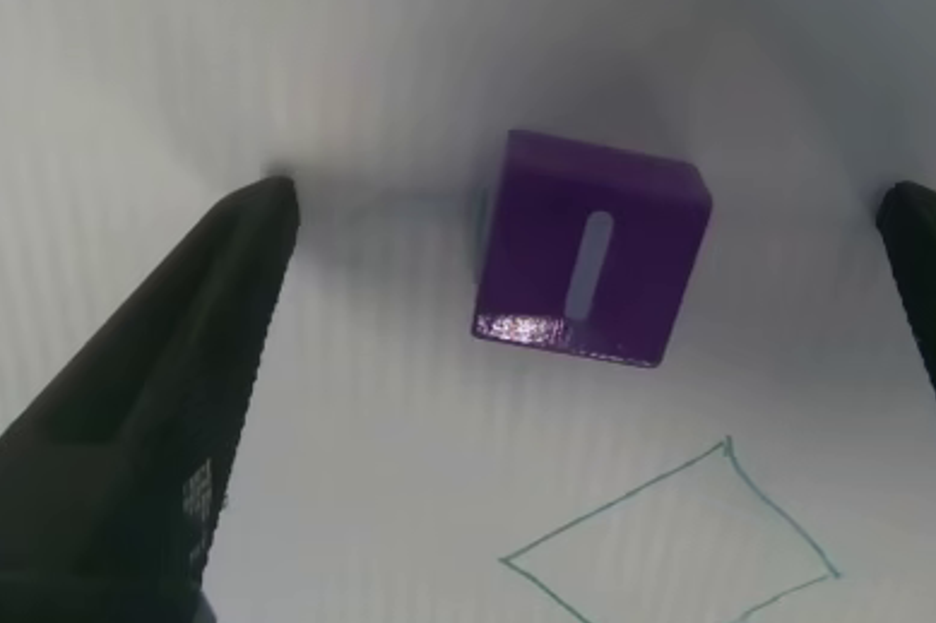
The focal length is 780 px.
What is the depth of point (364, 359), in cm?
13.6
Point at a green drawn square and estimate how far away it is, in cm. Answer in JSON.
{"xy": [686, 556], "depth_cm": 15.5}
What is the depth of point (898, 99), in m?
0.114
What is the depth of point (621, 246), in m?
0.108
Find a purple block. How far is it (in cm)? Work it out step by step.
Location: (602, 212)
Opposite edges: (488, 231), (689, 271)
Size in pixels = √((689 − 488)² + (271 − 231)²) = 205 px
Real size ≈ 2.9 cm
Distance = focal length × real size / size in pixels = 780 × 2.9 / 205 = 11.0 cm
